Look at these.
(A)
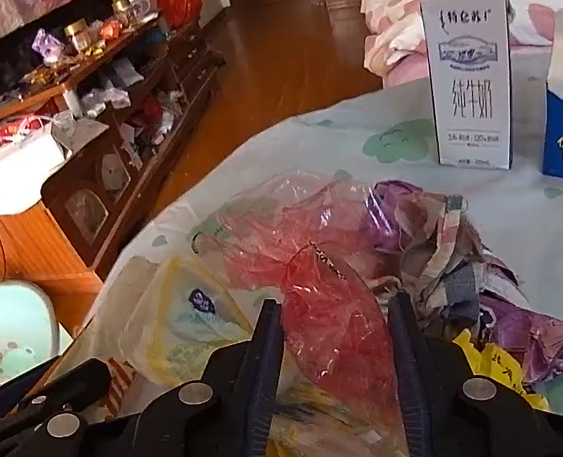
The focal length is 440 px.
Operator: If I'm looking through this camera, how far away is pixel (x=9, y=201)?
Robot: 101 cm.
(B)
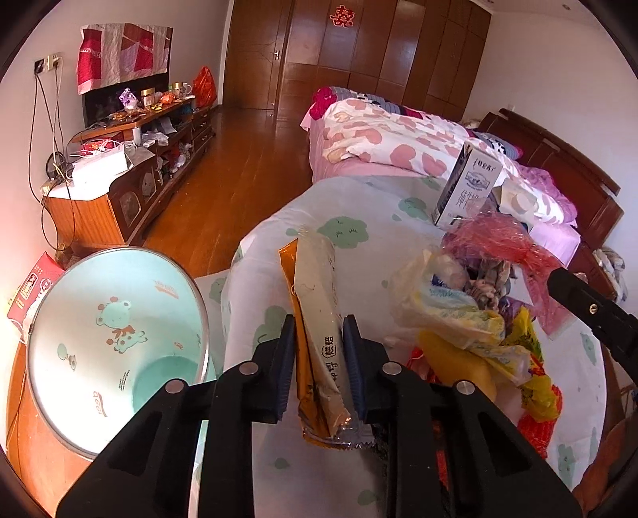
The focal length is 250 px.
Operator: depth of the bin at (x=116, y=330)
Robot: 25 cm.
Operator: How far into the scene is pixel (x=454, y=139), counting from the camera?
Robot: 117 cm.
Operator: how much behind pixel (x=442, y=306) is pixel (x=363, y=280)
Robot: 9 cm.
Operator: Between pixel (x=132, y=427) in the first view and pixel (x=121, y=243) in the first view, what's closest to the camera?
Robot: Pixel (x=132, y=427) in the first view.
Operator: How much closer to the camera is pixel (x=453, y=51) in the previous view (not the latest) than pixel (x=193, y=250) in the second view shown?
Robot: 77 cm.
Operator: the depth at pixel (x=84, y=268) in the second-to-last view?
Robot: 119 cm.
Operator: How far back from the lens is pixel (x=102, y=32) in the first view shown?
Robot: 141 cm.
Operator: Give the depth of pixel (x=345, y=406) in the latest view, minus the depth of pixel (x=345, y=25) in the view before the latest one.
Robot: -257 cm.
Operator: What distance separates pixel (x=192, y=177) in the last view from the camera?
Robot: 145 cm.
